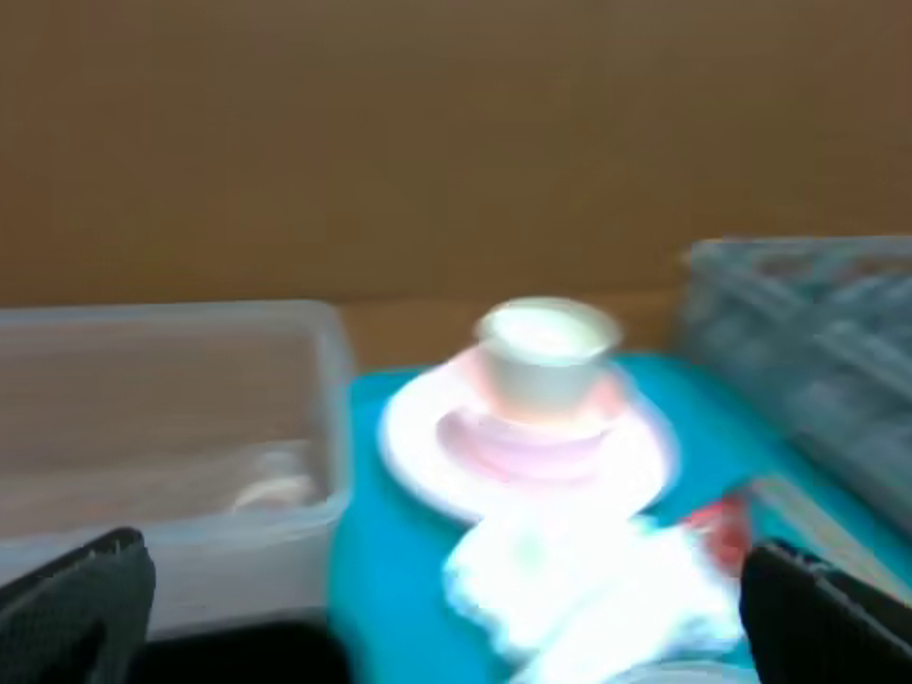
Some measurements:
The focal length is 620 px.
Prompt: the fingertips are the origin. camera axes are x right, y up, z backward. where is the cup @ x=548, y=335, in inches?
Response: 2.4, 1.5, -11.4

